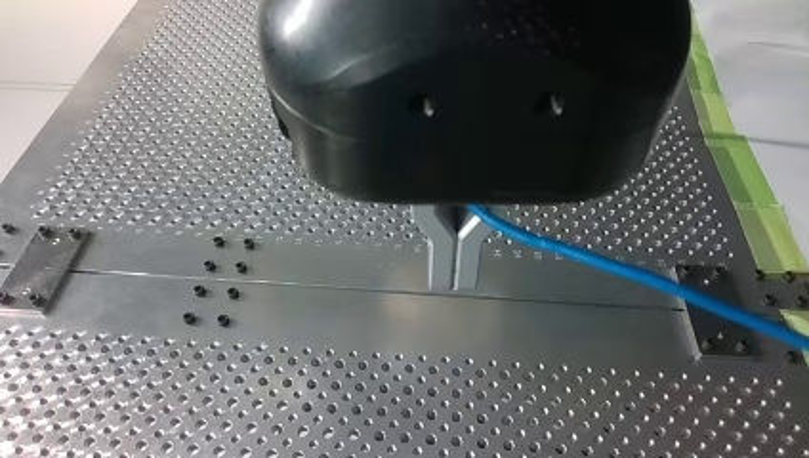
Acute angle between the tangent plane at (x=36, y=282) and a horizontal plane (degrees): 2
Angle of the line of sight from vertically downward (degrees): 42
